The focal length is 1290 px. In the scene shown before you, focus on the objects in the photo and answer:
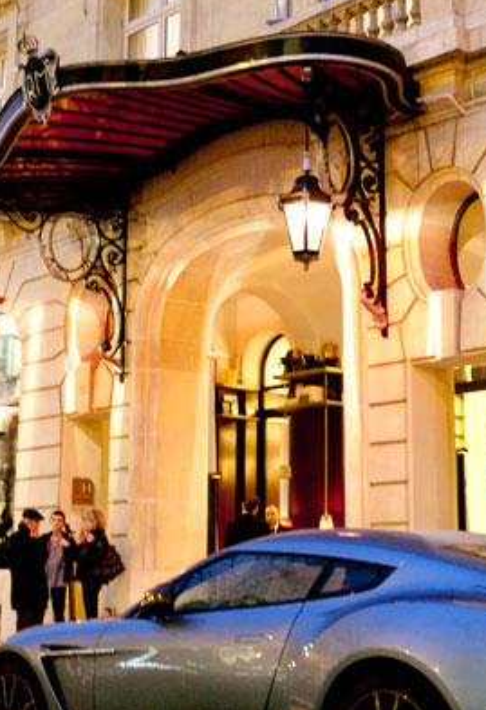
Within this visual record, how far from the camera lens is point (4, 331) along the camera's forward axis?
19.6m

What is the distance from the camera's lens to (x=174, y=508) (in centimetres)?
1608

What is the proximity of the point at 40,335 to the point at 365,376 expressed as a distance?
6.29m

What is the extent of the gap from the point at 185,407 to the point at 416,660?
11.3 metres

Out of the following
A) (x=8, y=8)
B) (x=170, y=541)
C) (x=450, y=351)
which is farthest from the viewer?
(x=8, y=8)

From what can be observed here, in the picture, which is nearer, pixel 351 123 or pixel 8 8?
pixel 351 123

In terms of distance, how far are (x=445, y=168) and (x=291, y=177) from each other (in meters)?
2.08

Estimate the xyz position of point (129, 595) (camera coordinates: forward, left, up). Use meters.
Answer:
(15.48, 1.35, -2.85)

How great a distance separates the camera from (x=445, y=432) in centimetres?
1284

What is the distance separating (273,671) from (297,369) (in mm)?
12227

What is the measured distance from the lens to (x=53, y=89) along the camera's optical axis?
12836 mm

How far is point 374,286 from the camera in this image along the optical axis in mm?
12893

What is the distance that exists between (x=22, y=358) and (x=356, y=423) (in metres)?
6.80

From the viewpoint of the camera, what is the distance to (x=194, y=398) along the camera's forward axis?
54.1 ft

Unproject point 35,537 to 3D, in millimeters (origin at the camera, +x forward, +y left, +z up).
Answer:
(14474, 2310, -2025)

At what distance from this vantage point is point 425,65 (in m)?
12.6

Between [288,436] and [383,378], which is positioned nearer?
[383,378]

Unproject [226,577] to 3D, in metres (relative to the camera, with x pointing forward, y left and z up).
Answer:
(6.45, 0.08, -1.10)

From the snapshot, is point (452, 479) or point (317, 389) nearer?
point (452, 479)

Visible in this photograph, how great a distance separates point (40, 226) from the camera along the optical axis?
15883 mm

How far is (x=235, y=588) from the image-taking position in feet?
20.9

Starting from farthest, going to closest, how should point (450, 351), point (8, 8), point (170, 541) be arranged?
point (8, 8), point (170, 541), point (450, 351)

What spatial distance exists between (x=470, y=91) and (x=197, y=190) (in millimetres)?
4057
